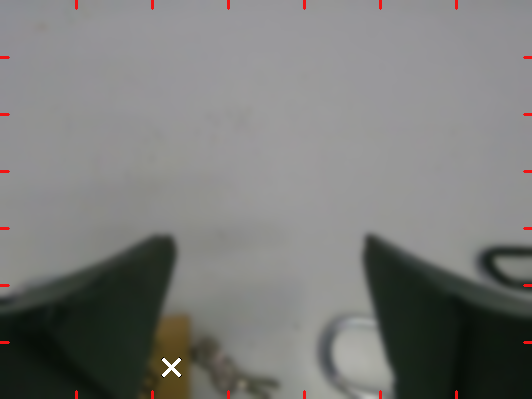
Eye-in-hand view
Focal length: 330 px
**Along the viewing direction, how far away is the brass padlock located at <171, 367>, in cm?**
20.4 cm

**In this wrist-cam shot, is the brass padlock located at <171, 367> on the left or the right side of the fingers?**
Left

